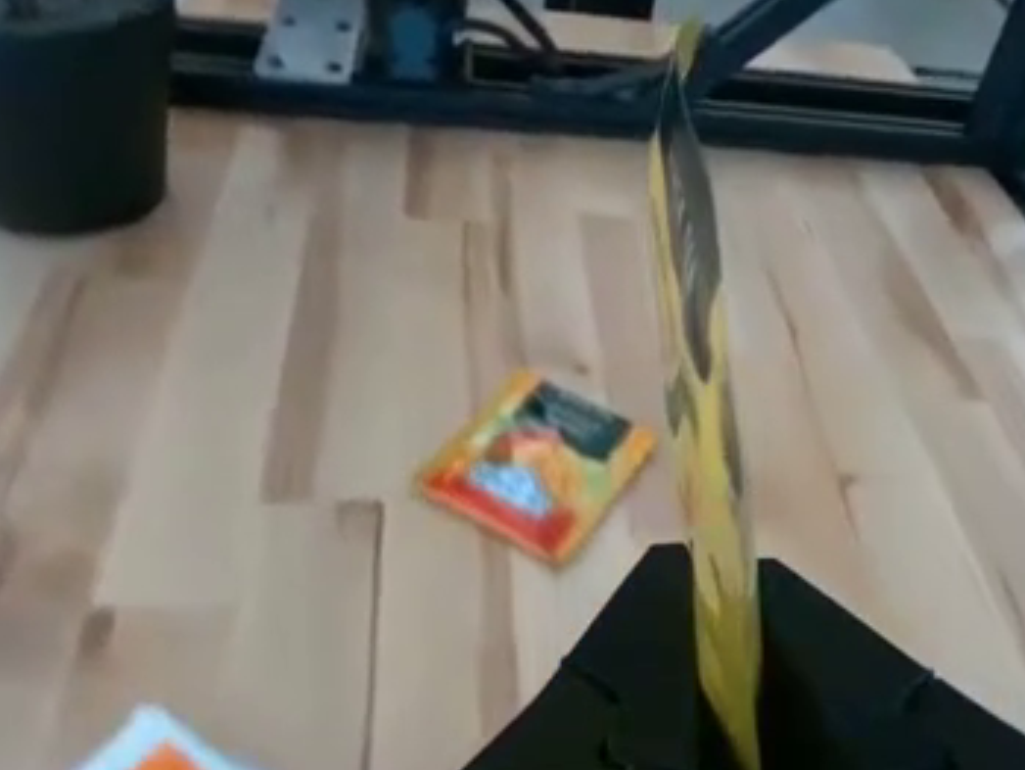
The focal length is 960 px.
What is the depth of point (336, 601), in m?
0.308
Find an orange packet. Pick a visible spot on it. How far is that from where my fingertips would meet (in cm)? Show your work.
Where the fingertips would meet: pixel (731, 596), depth ≈ 11.0 cm
Orange packet: pixel (533, 474), depth ≈ 35.8 cm
Ahead = object depth − fingertip depth = 35.8 − 11.0 = 24.8 cm
Right of the fingertips ≈ -5.1 cm
Down from the fingertips ≈ -0.2 cm
Straight-line distance = √(ahead² + right² + down²) = √(24.8² + (-5.1)² + (-0.2)²) = 25.3 cm
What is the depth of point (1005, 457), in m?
0.410
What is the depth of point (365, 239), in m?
0.450
